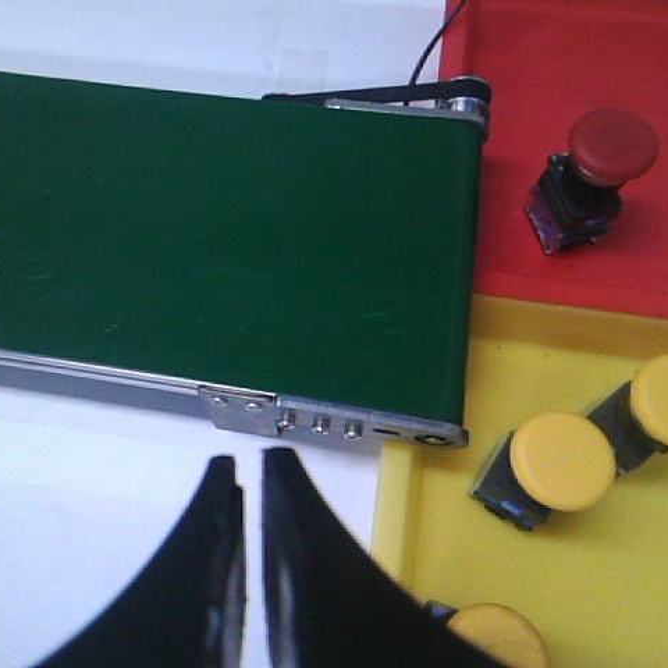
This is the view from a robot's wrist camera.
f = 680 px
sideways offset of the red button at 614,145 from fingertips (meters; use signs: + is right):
+0.16
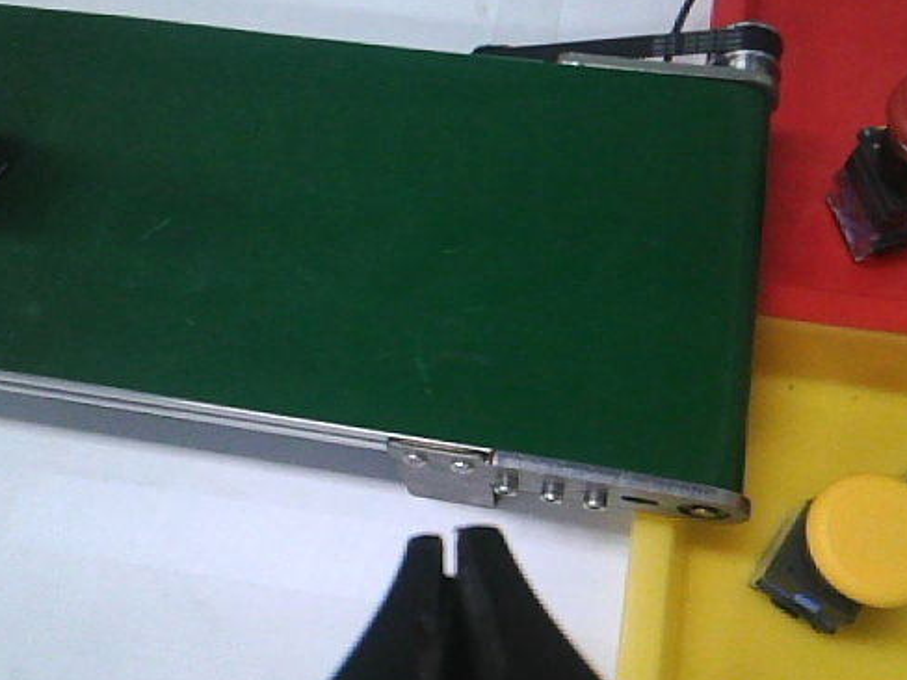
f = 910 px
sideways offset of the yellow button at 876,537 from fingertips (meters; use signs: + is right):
+0.12
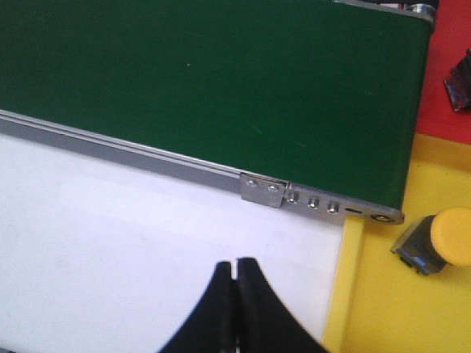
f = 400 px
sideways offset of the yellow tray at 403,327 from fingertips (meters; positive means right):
+0.13
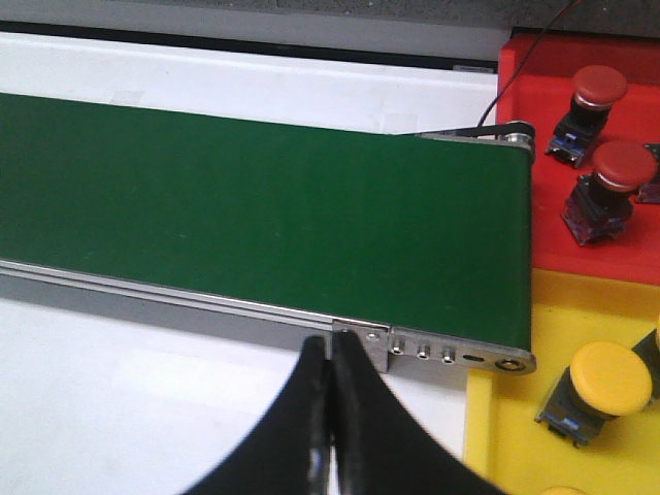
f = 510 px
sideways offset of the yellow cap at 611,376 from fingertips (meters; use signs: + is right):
+0.14
